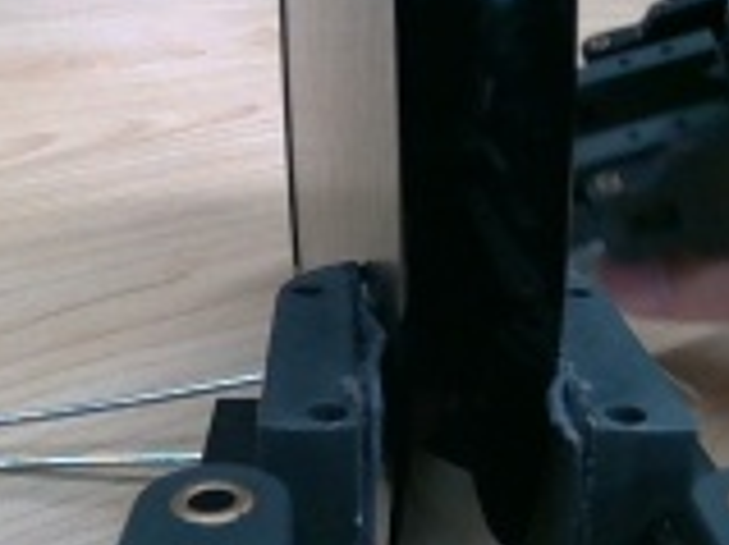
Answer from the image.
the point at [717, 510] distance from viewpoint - 2.7 inches
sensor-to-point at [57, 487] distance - 8.1 inches
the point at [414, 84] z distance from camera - 2.8 inches
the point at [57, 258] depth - 11.0 inches
